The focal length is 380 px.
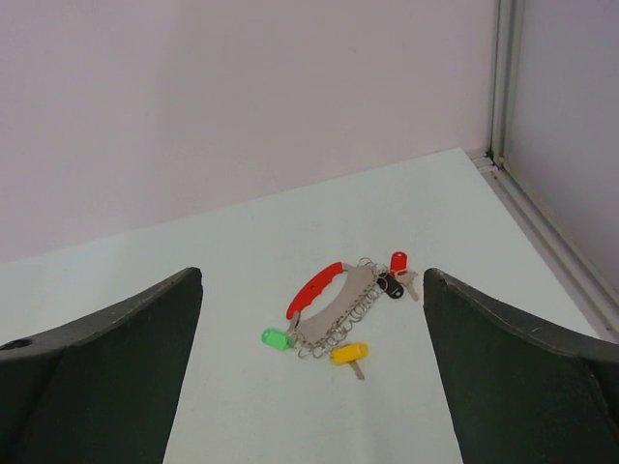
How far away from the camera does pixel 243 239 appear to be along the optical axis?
0.66m

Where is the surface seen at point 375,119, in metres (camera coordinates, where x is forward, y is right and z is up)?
(0.645, 0.105, 0.196)

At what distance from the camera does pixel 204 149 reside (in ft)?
2.18

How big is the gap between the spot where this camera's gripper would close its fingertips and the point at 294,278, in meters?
0.42

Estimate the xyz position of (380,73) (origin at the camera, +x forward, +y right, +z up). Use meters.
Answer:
(0.593, 0.105, 0.253)

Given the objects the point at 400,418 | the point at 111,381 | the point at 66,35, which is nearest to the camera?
the point at 111,381

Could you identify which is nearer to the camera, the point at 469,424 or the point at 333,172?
the point at 469,424

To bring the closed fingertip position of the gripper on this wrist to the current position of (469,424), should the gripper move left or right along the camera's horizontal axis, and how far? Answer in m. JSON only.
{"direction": "right", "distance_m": 0.045}

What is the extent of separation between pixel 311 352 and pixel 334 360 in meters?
0.03

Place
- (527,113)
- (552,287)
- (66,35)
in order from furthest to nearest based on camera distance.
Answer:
(527,113), (66,35), (552,287)

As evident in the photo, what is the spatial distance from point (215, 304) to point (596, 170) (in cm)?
53.8

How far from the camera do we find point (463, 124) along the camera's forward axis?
659 mm

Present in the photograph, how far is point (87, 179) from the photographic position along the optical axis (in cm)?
69.1

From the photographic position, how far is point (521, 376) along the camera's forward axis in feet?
0.26

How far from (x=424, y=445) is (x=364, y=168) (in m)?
0.48

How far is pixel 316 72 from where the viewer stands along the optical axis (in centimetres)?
58.8

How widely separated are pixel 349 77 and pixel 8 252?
795mm

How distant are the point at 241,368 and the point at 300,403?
0.10 metres

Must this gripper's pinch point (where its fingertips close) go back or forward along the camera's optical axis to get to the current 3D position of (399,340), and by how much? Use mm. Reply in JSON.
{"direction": "forward", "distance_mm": 302}

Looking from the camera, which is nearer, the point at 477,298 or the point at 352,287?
the point at 477,298

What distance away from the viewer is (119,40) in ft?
1.77

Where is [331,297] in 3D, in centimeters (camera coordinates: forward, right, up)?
(52.6, 2.4, -8.7)

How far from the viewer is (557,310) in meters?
0.42

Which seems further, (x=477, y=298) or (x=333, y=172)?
(x=333, y=172)

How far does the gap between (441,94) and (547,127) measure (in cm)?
16.9

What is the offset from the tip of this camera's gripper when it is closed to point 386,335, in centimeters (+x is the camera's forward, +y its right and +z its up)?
(31.2, 9.0, -10.7)

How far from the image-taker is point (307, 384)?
0.45 meters
